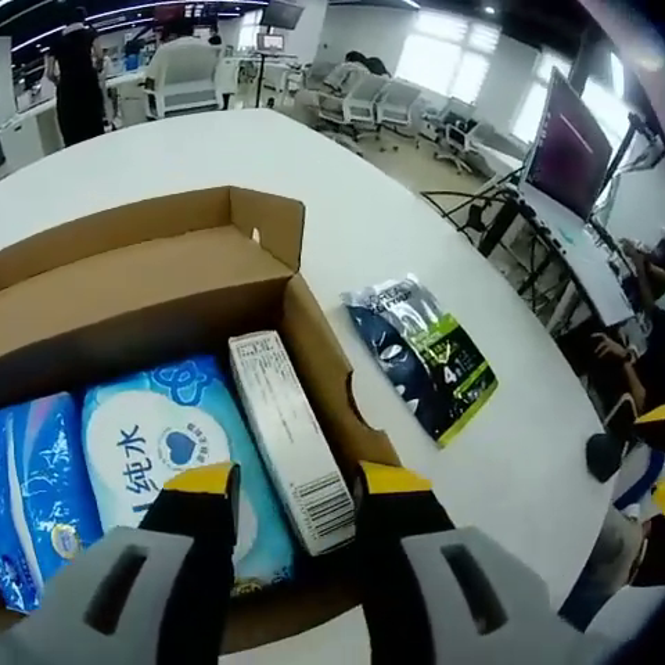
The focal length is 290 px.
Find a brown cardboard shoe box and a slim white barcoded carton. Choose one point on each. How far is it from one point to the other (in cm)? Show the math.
Brown cardboard shoe box: pixel (115, 291), depth ≈ 14.2 cm
Slim white barcoded carton: pixel (291, 442), depth ≈ 12.7 cm
Gap in the image plane ≈ 12.4 cm
Depth gap = 14.2 − 12.7 = 1.5 cm
Straight-line distance = √(gap in the image plane² + depth gap²) = √(12.4² + 1.5²) = 12.5 cm
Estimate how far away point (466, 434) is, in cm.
21.1
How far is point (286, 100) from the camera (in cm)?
259.6
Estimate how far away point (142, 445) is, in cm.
11.9
